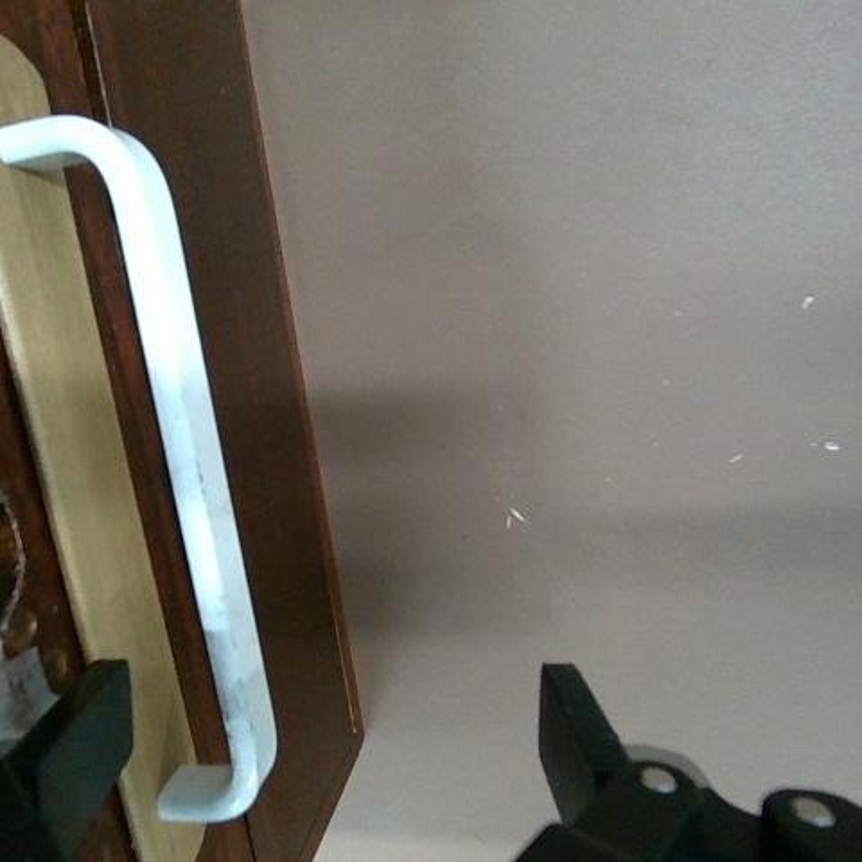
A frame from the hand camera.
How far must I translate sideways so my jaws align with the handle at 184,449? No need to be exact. left: 3cm
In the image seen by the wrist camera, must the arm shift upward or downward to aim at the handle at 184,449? up
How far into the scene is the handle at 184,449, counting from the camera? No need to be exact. approx. 15cm
